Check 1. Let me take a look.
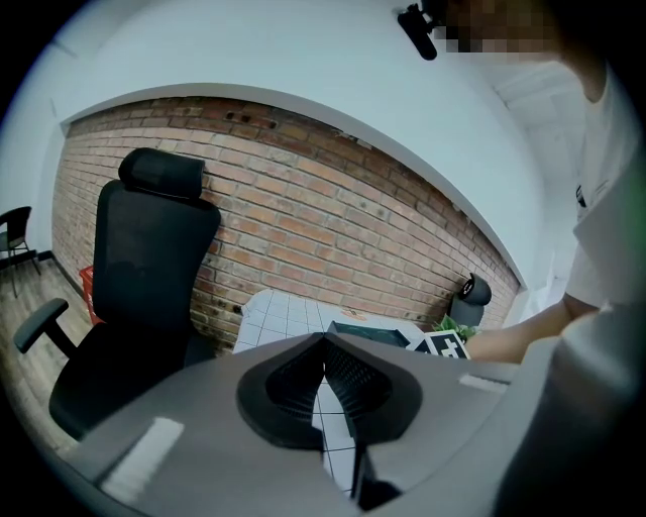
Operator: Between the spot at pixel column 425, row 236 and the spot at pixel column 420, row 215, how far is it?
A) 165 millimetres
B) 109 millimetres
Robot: B
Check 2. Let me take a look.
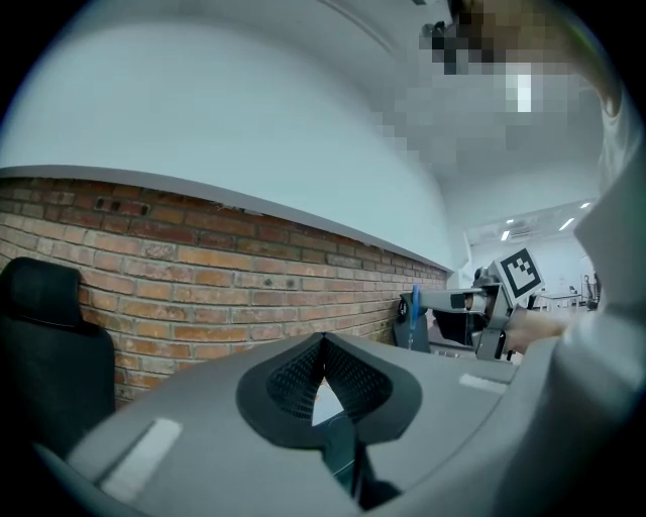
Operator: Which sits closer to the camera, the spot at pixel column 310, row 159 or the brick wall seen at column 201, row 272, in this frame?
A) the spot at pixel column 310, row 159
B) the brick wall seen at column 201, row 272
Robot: B
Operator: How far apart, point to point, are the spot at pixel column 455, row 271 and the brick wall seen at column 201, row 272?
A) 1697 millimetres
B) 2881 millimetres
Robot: B
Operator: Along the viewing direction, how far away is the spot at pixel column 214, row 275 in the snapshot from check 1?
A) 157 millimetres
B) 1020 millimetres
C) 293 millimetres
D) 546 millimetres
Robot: D
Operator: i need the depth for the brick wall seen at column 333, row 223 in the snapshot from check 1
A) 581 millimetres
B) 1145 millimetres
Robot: A
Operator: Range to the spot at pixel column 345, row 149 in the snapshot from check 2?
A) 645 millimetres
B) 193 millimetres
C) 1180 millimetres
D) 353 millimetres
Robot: A
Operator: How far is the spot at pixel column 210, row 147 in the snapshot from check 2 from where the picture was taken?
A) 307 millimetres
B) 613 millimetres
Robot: A
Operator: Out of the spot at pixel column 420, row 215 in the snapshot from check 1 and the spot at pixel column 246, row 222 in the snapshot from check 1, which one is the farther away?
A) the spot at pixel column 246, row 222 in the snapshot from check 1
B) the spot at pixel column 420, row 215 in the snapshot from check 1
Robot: B
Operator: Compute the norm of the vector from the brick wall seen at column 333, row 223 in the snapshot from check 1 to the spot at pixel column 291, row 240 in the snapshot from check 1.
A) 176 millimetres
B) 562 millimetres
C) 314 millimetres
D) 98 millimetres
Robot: A
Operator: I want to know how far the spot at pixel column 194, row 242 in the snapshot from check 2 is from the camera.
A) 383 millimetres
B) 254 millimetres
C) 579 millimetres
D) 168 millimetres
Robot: A
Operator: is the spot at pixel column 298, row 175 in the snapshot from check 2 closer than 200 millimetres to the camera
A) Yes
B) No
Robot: B
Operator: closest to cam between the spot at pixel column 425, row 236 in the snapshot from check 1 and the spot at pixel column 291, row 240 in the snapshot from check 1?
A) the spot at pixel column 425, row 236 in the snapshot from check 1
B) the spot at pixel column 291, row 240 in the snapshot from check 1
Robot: B
